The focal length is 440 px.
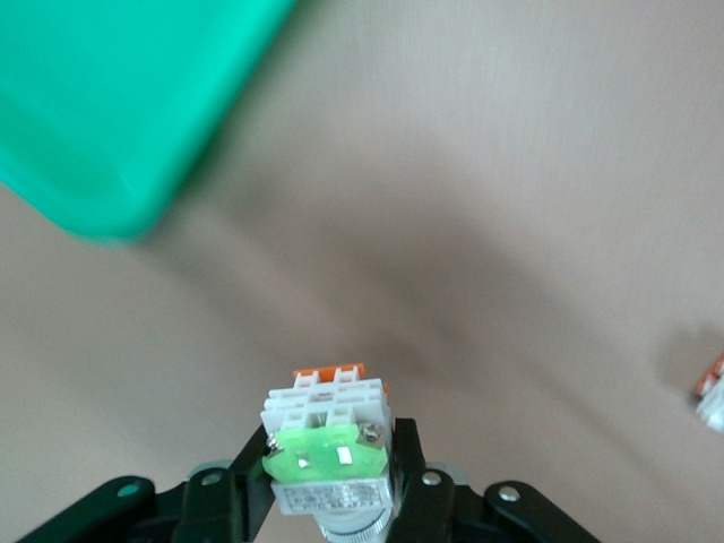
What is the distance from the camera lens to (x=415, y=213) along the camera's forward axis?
0.212 meters

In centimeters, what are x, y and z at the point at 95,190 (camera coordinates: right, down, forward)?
(-13.8, -4.4, 22.3)

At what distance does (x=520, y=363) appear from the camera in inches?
8.95

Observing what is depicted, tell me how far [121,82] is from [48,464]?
0.860 feet

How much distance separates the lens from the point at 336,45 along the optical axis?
0.195 m

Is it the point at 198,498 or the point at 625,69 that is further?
the point at 625,69

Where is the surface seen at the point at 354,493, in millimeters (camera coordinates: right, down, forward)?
(-3, 64, 128)

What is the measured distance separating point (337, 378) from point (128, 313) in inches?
6.67

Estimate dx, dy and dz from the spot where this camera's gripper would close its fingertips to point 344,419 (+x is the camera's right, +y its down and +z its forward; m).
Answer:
(0.004, -0.020, -0.036)

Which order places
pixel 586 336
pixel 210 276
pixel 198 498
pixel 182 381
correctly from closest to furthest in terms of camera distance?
pixel 198 498, pixel 586 336, pixel 210 276, pixel 182 381

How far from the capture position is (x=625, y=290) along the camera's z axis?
0.208 meters

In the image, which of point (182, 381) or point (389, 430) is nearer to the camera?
point (389, 430)

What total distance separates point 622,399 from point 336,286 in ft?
0.523

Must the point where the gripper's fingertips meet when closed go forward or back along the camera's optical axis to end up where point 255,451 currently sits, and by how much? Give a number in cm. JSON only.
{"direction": "back", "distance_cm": 3.2}

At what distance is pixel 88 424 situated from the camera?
0.935ft

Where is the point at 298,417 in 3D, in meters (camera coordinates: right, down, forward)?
(-0.021, 0.043, 0.133)

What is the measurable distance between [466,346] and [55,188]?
22.0 cm

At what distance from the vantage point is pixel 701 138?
0.607 feet

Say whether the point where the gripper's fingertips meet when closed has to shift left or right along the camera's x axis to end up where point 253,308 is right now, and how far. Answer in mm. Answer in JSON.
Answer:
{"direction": "left", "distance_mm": 51}

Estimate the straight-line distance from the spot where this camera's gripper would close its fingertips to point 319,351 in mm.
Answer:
83

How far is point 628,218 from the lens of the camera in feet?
0.652

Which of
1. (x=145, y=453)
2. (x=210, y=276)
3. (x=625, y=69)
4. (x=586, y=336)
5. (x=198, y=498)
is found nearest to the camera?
(x=198, y=498)

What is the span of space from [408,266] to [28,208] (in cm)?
21.5

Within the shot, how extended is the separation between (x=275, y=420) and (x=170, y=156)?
0.126m

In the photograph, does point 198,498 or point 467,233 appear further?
point 467,233

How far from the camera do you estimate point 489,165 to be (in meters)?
0.201

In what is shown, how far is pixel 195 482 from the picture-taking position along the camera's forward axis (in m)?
0.114
